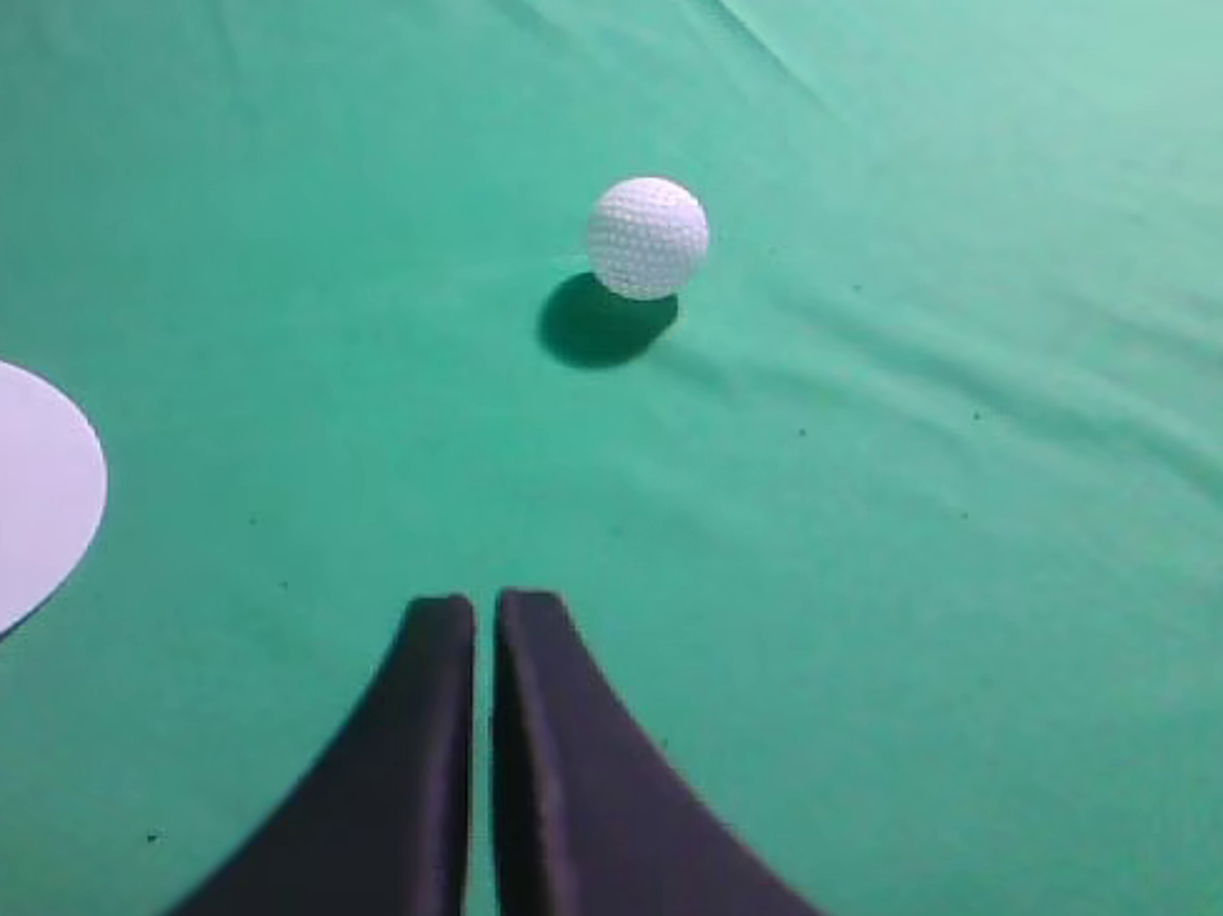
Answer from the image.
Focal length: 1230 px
What does the white dimpled ball at (649, 223) measure across, in mm? A rough figure will do.
Answer:
Roughly 37 mm.
What's the camera depth reading for the white dimpled ball at (649, 223), in mm? A rough figure will do.
Answer:
I'd say 381 mm.
